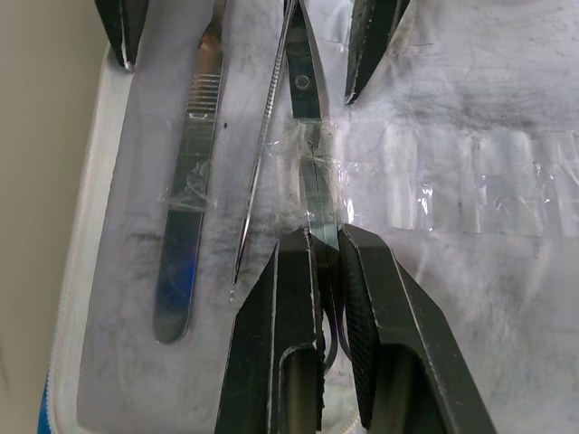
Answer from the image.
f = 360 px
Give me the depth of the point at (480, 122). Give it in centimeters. The camera is 12.0 cm from the point at (480, 122).
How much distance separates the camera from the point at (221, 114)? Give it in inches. The point at (221, 114) sits about 4.5 in away.
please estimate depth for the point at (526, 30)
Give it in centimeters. Somewhere near 13.1 cm.
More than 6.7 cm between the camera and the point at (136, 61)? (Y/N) Y.
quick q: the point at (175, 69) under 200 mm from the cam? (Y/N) Y.
